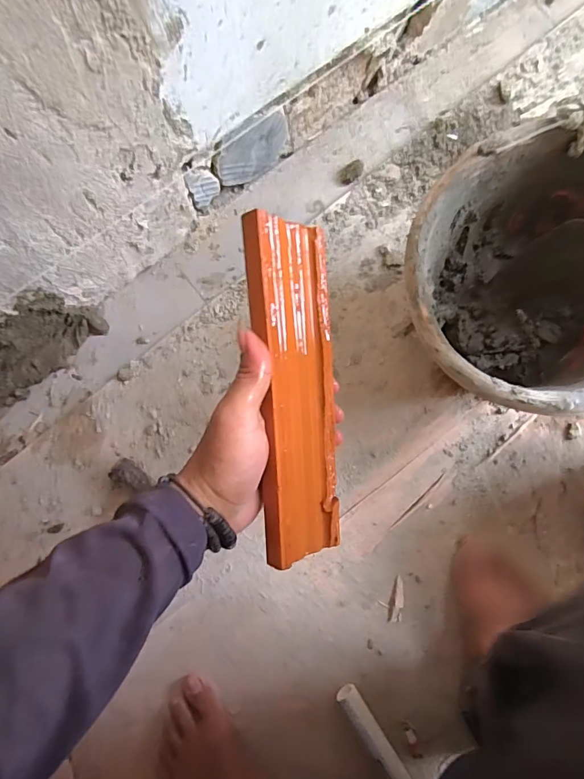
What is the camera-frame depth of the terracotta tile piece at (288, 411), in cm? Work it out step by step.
Edge pixels: (279, 216), (303, 559)
True span across the line of sight ≈ 23.5 cm
Span in the image = √((303 − 279)² + (559 − 216)²) = 344 px
Focal length ≈ 430 px
Depth = focal length × true span ÷ span in the image = 430 × 23.5 ÷ 344 = 29.4 cm
